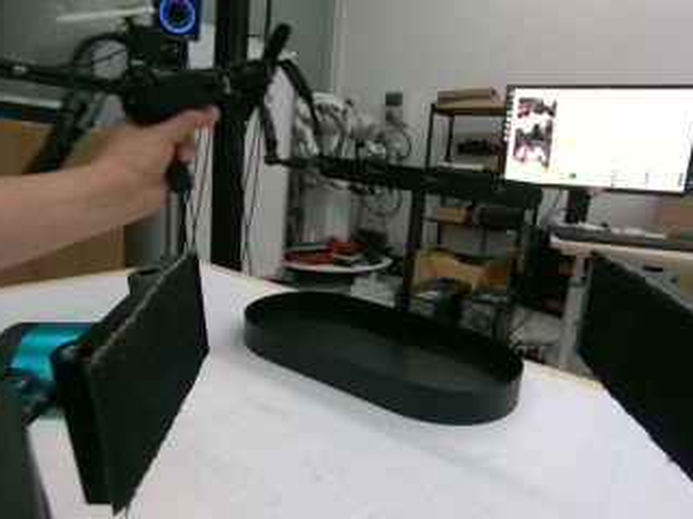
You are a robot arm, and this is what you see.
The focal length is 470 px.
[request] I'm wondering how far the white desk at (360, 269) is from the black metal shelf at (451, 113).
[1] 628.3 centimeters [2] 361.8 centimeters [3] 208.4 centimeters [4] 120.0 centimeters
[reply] [4] 120.0 centimeters
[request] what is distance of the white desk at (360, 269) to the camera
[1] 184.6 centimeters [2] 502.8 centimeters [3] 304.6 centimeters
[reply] [3] 304.6 centimeters
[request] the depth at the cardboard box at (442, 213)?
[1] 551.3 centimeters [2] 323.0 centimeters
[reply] [2] 323.0 centimeters
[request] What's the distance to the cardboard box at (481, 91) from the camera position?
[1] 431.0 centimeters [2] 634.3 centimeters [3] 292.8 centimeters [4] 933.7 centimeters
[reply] [3] 292.8 centimeters
